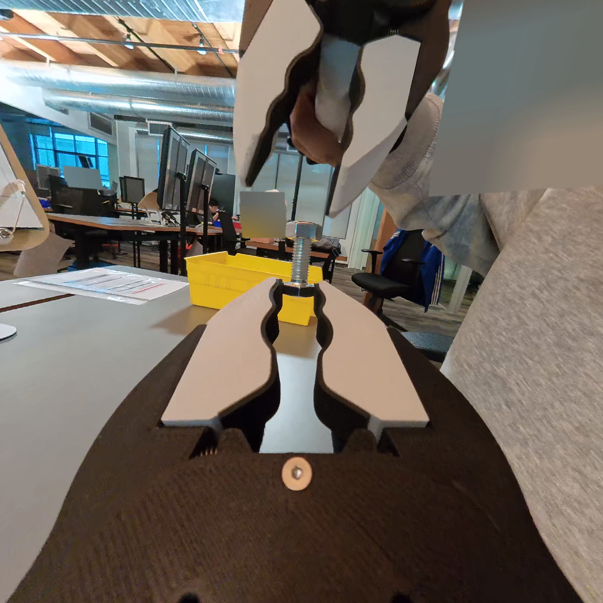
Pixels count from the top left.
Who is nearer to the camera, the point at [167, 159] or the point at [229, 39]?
Pretty sure it's the point at [167, 159].

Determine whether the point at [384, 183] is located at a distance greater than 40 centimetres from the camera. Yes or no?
no

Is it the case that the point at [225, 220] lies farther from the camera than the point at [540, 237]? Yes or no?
yes

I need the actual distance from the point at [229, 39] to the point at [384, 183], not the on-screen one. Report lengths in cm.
Best guess: 468.7 centimetres.

